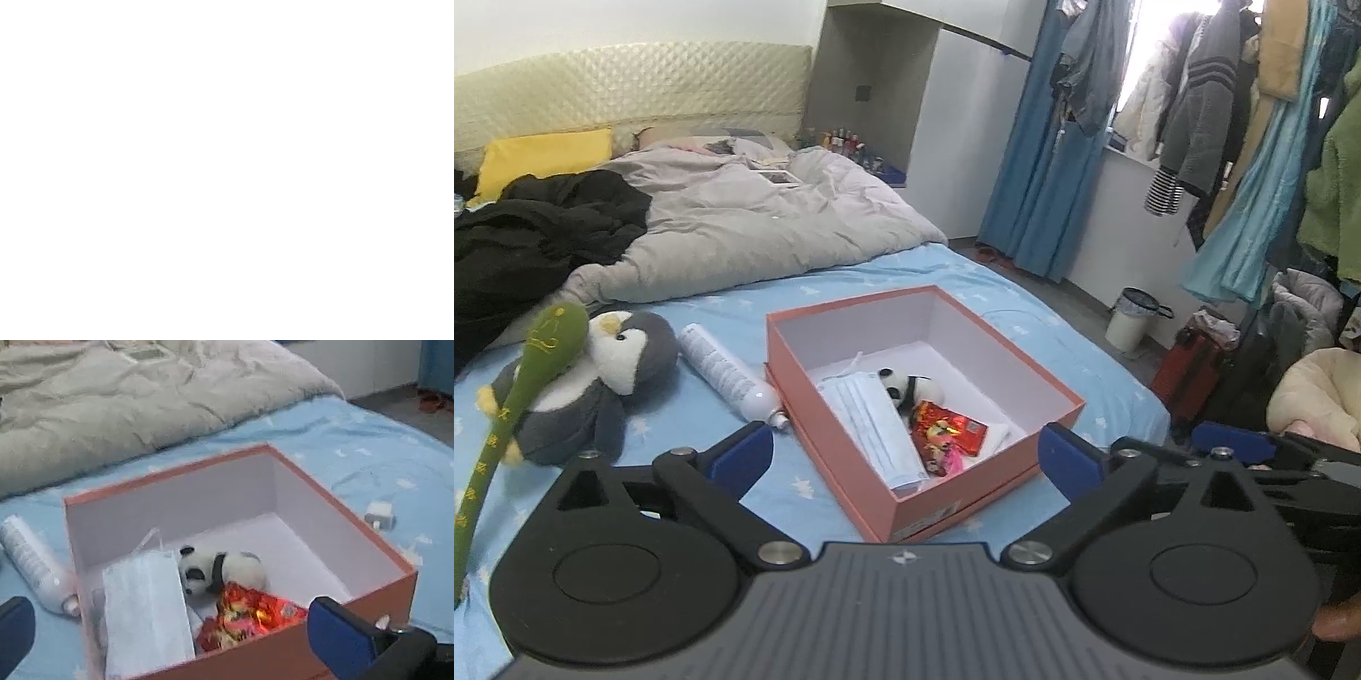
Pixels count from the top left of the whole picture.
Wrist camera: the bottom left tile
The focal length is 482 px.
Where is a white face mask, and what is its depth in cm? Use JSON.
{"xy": [148, 611], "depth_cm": 50.9}
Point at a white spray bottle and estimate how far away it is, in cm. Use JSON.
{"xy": [35, 567], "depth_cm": 62.9}
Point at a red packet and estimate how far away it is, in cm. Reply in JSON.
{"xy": [255, 609], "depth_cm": 51.9}
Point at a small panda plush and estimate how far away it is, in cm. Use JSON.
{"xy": [212, 570], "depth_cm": 57.5}
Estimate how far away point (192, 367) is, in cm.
124.1
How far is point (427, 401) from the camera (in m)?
2.266
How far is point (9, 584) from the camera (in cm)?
67.1
